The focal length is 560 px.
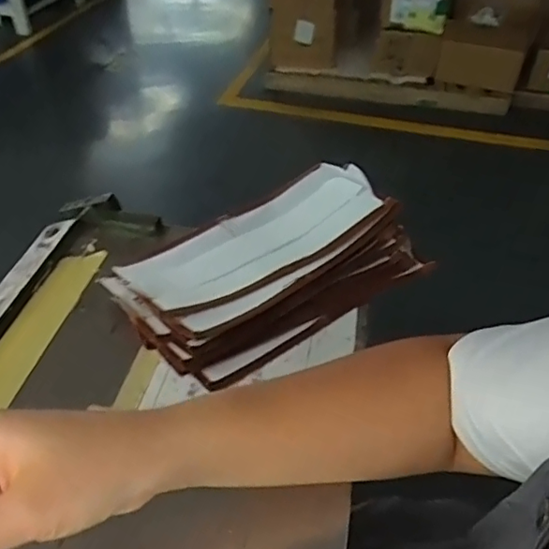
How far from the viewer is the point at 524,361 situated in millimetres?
280

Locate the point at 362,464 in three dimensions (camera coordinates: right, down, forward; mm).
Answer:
(52, 114, 337)

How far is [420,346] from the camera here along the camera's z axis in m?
0.360

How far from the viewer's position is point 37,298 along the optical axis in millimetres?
477

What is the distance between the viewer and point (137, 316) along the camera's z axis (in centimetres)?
41.9

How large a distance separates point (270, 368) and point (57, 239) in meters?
0.239

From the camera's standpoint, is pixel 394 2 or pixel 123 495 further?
pixel 394 2

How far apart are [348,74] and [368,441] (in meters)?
2.654

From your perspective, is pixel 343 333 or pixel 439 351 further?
pixel 343 333

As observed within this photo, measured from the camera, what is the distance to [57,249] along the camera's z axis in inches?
20.18

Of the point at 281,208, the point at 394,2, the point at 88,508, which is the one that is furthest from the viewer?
the point at 394,2

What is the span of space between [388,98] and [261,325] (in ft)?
8.226

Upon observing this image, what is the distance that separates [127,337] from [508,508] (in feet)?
1.016

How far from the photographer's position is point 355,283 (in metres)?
0.477

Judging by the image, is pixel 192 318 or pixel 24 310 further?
pixel 24 310

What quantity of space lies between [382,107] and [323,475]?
106.92 inches

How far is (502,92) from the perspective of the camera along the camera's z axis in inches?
95.82

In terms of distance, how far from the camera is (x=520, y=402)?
0.273m

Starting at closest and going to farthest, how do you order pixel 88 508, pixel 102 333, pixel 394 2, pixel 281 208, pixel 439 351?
pixel 88 508, pixel 439 351, pixel 102 333, pixel 281 208, pixel 394 2

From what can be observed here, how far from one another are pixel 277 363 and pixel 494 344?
0.549ft

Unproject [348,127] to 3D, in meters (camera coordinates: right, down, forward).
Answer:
(0.378, -0.744, 2.857)

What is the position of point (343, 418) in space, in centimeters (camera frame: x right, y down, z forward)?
(4.0, 8.4, 33.1)

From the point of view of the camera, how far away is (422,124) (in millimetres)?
2705
